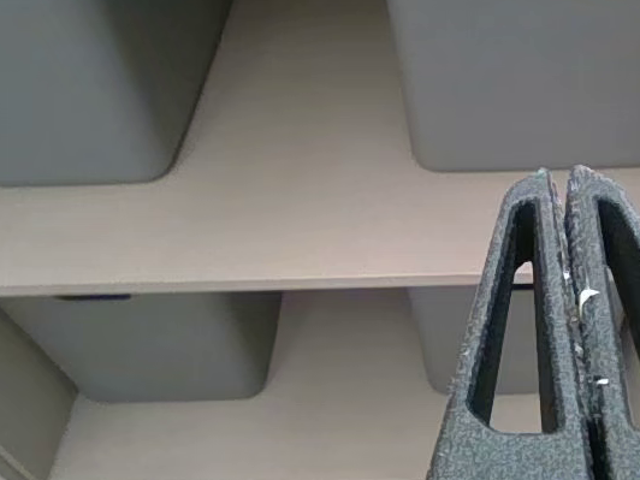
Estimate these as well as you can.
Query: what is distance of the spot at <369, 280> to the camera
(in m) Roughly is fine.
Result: About 0.65 m
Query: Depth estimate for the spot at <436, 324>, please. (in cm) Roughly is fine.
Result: About 86 cm
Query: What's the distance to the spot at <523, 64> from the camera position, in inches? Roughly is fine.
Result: About 23 in
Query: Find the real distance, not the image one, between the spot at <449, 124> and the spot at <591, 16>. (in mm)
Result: About 157 mm
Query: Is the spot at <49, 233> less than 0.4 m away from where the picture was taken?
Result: No
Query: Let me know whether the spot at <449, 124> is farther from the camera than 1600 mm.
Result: No
